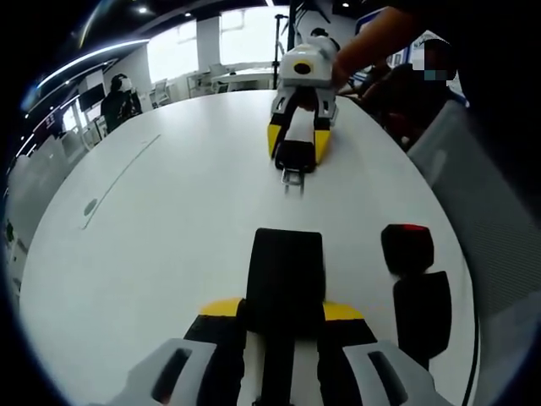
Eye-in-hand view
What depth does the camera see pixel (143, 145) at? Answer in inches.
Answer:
12.4
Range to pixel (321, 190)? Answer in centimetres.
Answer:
20.5
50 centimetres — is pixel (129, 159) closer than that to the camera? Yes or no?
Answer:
Yes
